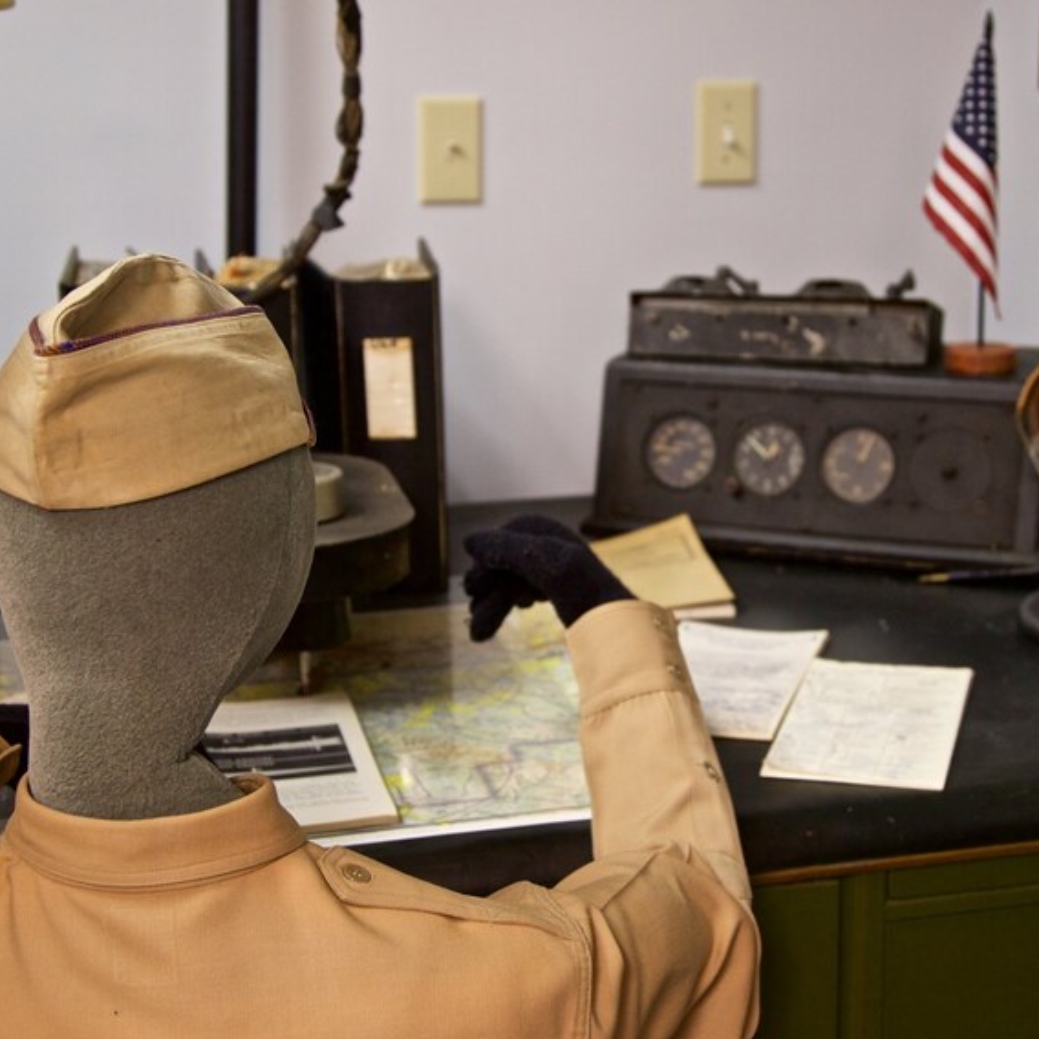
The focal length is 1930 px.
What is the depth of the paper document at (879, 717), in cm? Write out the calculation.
Edge pixels: (781, 719), (959, 733)
Actual size: about 13.5 cm
Apparent size = sqrt((959 - 781)^2 + (733 - 719)^2) = 179 px
Distance from the camera = focal length * actual size / apparent size = 1930 * 13.5 / 179 = 145.6 cm
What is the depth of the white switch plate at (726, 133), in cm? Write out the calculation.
Edge pixels: (725, 80), (725, 187)
Actual size: about 11.4 cm
Apparent size = 187 - 80 = 107 px
Distance from the camera = focal length * actual size / apparent size = 1930 * 11.4 / 107 = 205.6 cm
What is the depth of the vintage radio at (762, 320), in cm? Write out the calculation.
Edge pixels: (629, 312), (941, 322)
Actual size: about 30.3 cm
Apparent size = sqrt((941 - 629)^2 + (322 - 312)^2) = 312 px
Distance from the camera = focal length * actual size / apparent size = 1930 * 30.3 / 312 = 187.4 cm
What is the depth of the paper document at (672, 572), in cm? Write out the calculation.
Edge pixels: (591, 544), (733, 614)
Actual size: about 14.7 cm
Apparent size = sqrt((733 - 591)^2 + (614 - 544)^2) = 158 px
Distance from the camera = focal length * actual size / apparent size = 1930 * 14.7 / 158 = 179.6 cm
